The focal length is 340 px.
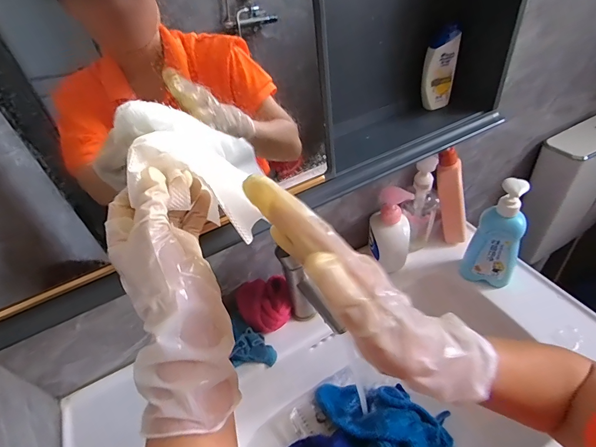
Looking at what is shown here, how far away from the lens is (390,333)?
0.207m

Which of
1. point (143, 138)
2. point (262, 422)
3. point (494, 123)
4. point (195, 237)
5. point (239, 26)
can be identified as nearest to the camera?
point (143, 138)

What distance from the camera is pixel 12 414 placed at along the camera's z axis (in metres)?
0.452

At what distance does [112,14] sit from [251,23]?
4.028 feet

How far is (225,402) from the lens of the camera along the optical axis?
0.248m

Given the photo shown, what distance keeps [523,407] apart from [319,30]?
0.386 m

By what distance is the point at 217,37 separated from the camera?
0.668 metres

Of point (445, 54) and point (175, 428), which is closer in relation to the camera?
point (175, 428)

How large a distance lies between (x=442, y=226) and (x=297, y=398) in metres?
0.428

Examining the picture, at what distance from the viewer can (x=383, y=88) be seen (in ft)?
1.660

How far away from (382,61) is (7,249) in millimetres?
679

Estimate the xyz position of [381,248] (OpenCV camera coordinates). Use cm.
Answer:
(15.1, 4.5, 61.3)

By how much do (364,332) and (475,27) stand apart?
0.522 meters

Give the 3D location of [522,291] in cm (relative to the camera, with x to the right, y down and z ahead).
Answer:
(41.3, 12.5, 61.4)

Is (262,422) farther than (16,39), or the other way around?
(16,39)

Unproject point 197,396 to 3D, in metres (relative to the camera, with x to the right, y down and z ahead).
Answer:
(-0.065, 0.113, 0.228)

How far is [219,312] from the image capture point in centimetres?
26.9

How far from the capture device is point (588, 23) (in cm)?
64.6

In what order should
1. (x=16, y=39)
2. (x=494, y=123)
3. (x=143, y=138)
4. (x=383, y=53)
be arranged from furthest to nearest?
(x=16, y=39), (x=494, y=123), (x=383, y=53), (x=143, y=138)

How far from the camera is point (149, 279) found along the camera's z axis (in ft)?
0.794

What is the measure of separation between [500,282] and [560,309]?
10.7cm

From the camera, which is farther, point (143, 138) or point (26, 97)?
point (26, 97)

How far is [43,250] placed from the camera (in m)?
0.758
